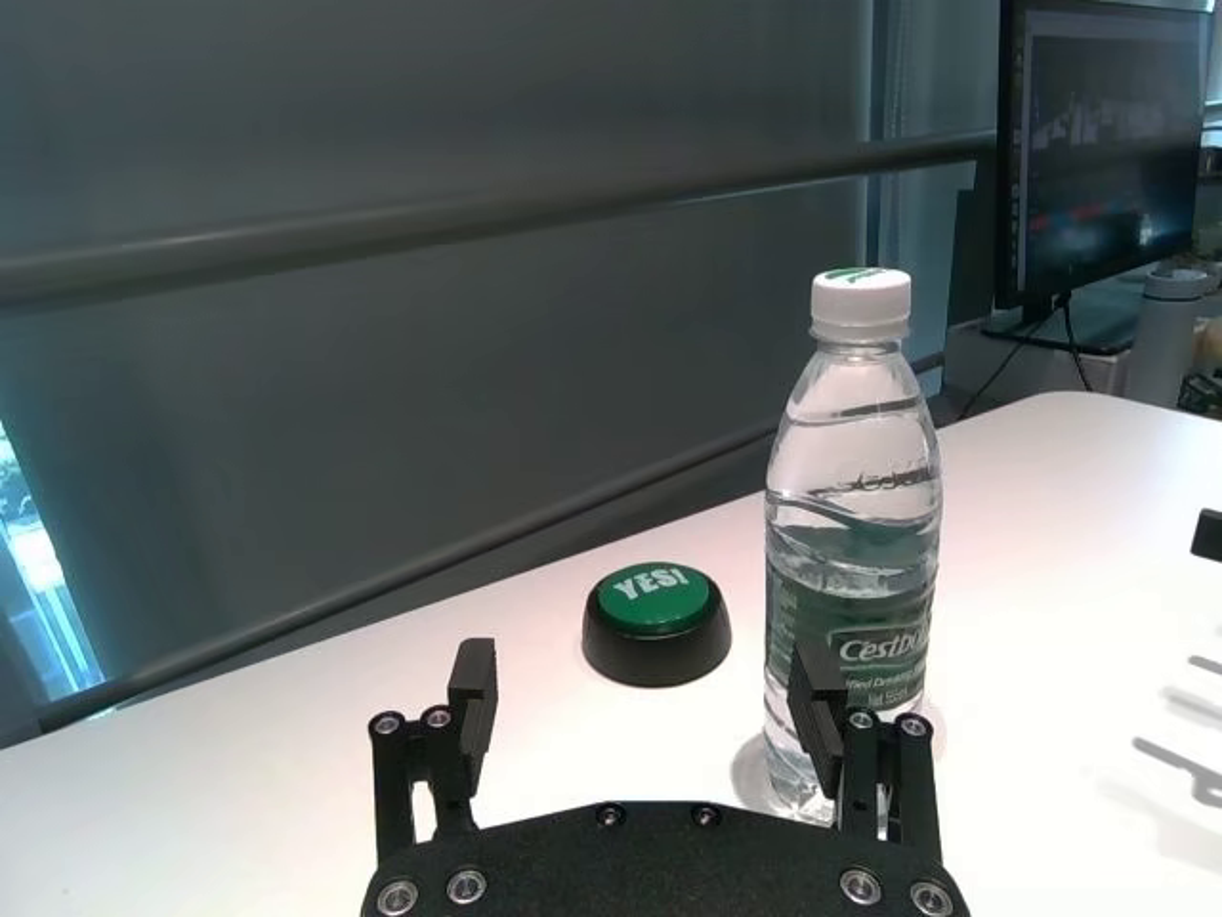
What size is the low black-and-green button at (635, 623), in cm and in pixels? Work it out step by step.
Physical size ≈ 8.0 cm
Opposite edges: (585, 623), (728, 623)
Size in the image = 728 - 585 = 143 px
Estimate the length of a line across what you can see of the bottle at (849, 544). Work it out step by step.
Physical size ≈ 5.9 cm
Opposite edges: (766, 544), (936, 546)
Size in the image = √((936 - 766)² + (546 - 544)²) = 170 px
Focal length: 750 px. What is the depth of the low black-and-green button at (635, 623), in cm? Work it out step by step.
Depth = focal length · physical size / size in the image = 750 · 8.0 / 143 = 42.0 cm
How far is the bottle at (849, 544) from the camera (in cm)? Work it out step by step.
Depth = focal length · physical size / size in the image = 750 · 5.9 / 170 = 26.0 cm
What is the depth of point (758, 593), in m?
0.477
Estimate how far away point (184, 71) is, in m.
0.683
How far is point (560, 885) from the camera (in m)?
0.096
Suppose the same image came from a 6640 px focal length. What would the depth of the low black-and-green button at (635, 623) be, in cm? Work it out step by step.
Depth = focal length · physical size / size in the image = 6640 · 8.0 / 143 = 371.5 cm
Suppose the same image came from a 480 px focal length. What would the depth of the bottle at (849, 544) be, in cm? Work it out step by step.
Depth = focal length · physical size / size in the image = 480 · 5.9 / 170 = 16.7 cm
